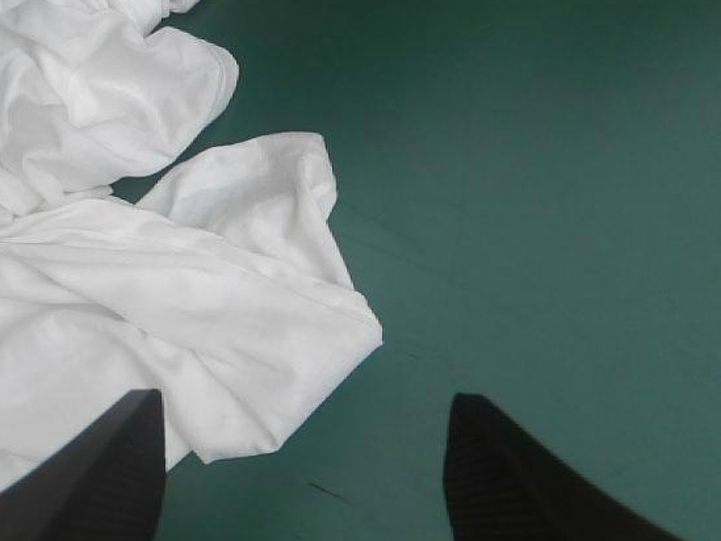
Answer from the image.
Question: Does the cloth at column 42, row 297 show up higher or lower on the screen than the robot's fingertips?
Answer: higher

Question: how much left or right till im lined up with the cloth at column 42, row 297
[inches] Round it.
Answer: 5 inches to the left

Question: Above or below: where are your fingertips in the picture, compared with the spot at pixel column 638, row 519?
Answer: above

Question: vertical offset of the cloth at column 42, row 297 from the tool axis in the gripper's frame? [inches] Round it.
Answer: 2 inches down

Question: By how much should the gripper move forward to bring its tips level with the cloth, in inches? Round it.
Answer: 7 inches

